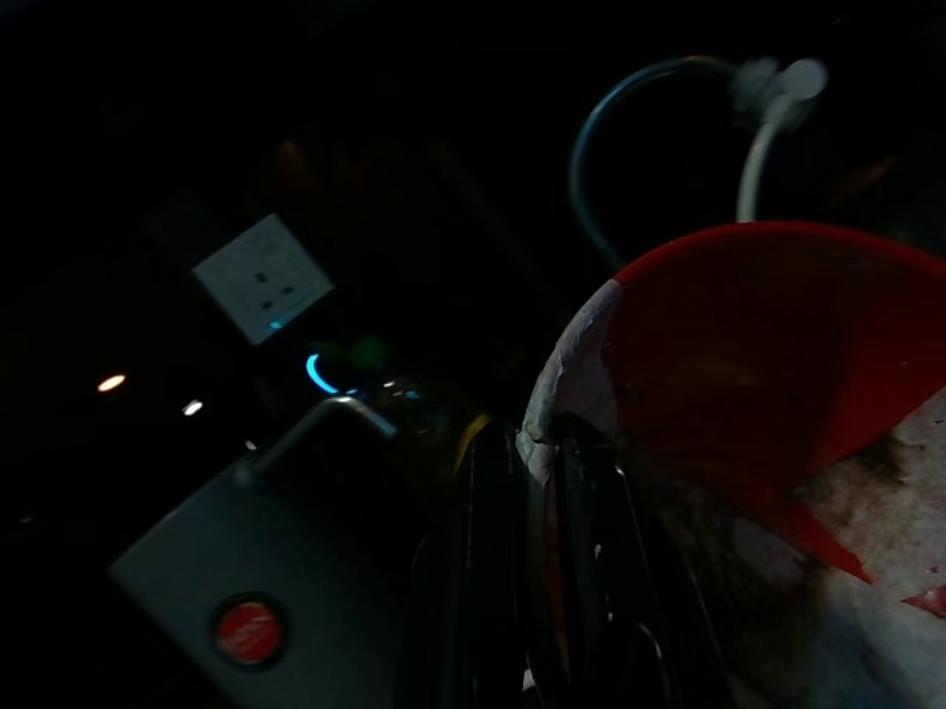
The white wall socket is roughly eight centimetres across.
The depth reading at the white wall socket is forty-nine centimetres.
